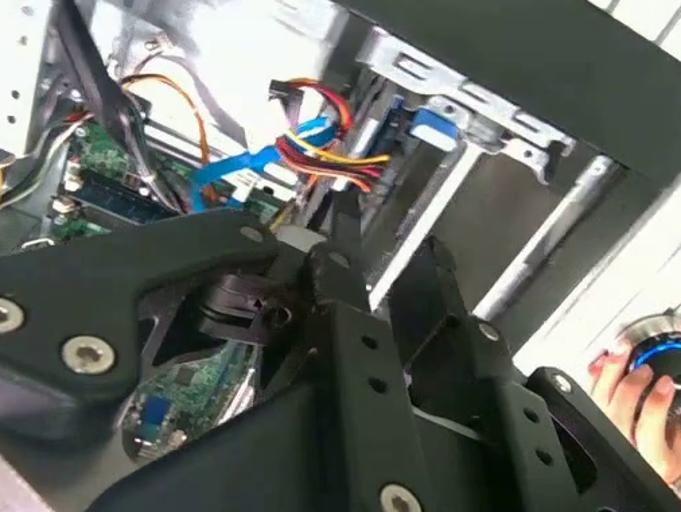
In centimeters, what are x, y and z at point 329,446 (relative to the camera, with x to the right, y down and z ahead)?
(-0.1, 2.5, 7.0)

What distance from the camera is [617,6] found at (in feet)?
1.083

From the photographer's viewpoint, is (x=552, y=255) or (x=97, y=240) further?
(x=552, y=255)

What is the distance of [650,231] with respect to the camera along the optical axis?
40.7 cm

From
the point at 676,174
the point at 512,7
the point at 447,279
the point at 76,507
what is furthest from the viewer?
the point at 676,174

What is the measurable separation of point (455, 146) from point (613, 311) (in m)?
0.313

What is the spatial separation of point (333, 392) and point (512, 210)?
0.731ft

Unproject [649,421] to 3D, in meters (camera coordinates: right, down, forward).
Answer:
(0.250, 0.133, 0.421)

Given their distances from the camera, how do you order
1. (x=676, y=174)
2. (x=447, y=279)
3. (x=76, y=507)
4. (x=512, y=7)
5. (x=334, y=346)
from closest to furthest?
(x=76, y=507), (x=334, y=346), (x=447, y=279), (x=512, y=7), (x=676, y=174)

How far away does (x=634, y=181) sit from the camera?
0.195 m

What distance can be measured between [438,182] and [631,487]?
14.9cm

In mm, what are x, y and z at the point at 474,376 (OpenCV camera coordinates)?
(26, 24, 103)

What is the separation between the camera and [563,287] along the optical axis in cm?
21.9

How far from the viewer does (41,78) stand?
0.200 metres

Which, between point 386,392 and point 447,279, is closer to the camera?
point 386,392

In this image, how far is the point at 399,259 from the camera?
0.780 ft

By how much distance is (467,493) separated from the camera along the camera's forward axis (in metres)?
0.077

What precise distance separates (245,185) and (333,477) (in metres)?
0.278

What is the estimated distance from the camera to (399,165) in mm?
211

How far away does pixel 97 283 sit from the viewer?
0.077 metres

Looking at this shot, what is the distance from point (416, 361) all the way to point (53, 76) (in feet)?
0.793

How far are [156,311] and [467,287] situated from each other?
235 mm

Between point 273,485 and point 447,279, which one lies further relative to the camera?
point 447,279
